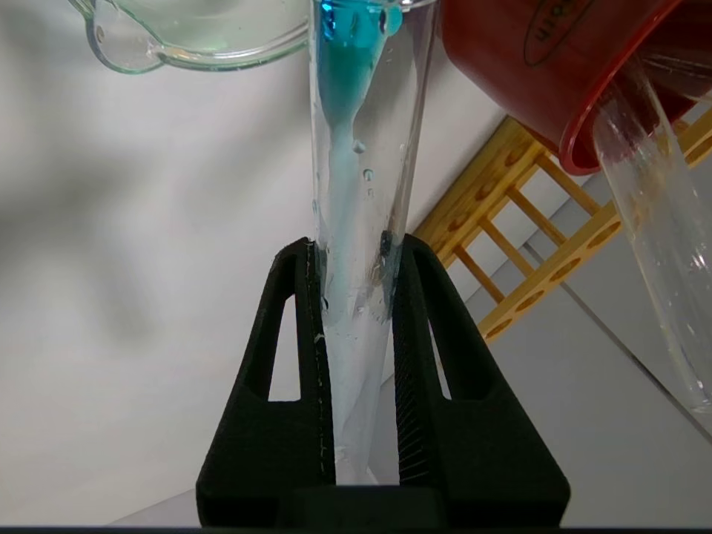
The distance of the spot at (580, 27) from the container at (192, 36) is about 11 cm.
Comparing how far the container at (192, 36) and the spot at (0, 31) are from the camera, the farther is the container at (192, 36).
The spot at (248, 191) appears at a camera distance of 22 cm.
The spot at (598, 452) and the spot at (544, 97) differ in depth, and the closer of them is the spot at (544, 97).
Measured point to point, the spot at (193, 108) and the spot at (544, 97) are 12 cm apart.
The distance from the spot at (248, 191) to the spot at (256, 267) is 7 cm.
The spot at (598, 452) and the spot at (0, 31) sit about 56 cm from each other.
